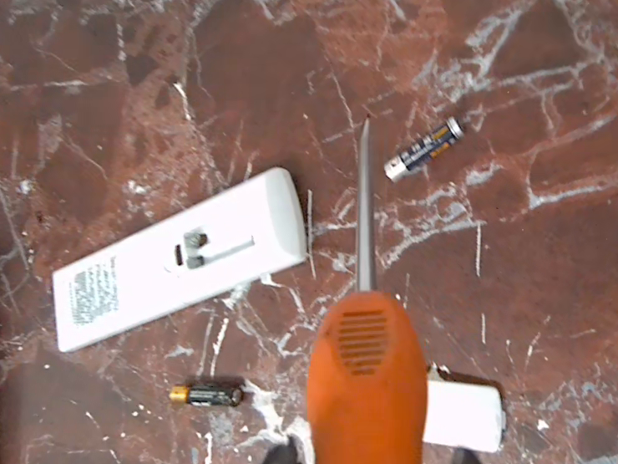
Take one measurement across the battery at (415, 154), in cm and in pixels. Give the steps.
Real span ≈ 4.3 cm
Opposite edges: (386, 175), (458, 125)
Span in the image = √((458 - 386)² + (175 - 125)²) = 88 px
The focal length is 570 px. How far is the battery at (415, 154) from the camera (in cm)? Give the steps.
Depth = focal length × real span / span in the image = 570 × 4.3 / 88 = 27.9 cm
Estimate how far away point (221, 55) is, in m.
0.360
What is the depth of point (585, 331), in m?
0.242
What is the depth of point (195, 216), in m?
0.323
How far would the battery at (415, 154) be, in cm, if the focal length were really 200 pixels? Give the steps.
Depth = focal length × real span / span in the image = 200 × 4.3 / 88 = 9.8 cm
